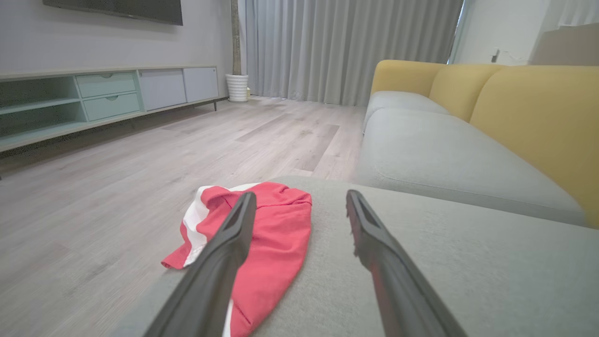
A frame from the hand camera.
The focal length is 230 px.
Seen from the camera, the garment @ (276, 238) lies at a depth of 11.5 inches.
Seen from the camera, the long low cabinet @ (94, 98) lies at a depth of 58.6 inches.
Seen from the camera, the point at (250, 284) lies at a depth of 9.4 inches.
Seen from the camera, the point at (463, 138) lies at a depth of 34.7 inches.
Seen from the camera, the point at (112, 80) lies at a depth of 62.0 inches.
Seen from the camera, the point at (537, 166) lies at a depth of 30.5 inches.
